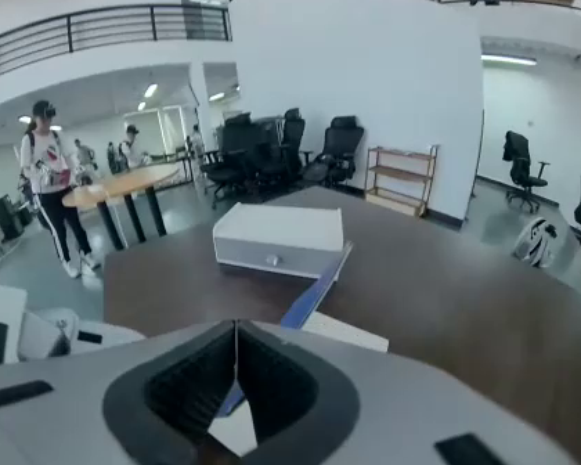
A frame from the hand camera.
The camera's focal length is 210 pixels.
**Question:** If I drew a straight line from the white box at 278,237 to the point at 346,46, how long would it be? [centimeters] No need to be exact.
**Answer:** About 289 cm

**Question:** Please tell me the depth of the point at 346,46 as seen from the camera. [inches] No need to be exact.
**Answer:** About 81 in

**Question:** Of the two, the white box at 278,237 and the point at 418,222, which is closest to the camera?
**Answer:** The white box at 278,237

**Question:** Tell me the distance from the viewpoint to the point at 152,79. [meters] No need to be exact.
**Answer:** About 2.77 m

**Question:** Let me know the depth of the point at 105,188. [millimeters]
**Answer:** About 1096 mm

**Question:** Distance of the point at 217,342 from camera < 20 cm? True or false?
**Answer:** True

